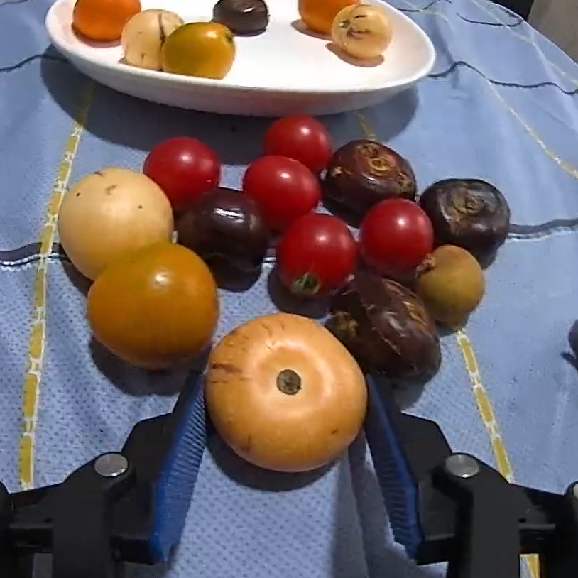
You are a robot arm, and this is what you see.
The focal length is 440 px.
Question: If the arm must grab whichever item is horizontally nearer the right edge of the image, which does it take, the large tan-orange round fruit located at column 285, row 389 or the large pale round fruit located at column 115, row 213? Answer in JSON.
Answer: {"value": "the large tan-orange round fruit"}

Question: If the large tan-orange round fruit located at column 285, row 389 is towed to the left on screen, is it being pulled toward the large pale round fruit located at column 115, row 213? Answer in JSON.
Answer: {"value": "yes"}

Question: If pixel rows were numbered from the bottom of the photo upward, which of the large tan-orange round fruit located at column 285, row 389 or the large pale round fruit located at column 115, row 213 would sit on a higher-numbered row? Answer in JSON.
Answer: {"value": "the large pale round fruit"}

